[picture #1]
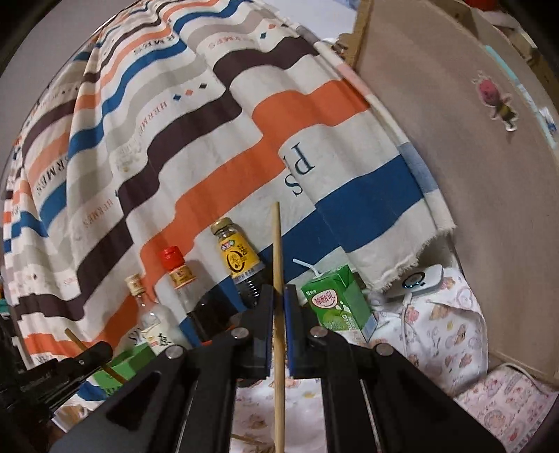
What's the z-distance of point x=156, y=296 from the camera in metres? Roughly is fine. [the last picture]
0.32

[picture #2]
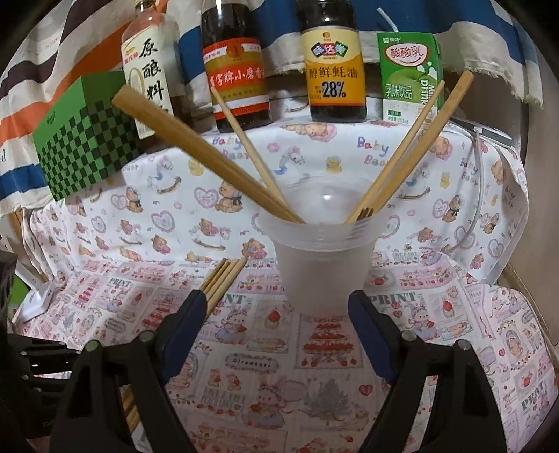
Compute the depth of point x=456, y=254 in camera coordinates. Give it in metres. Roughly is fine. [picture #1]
0.23

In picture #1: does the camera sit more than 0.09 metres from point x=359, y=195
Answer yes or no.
yes

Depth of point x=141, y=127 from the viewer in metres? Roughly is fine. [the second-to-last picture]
0.30

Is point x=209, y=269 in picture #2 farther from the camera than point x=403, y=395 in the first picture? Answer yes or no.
yes

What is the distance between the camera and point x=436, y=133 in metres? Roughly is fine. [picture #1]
0.16

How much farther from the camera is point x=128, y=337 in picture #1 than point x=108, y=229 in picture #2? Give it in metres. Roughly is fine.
0.13

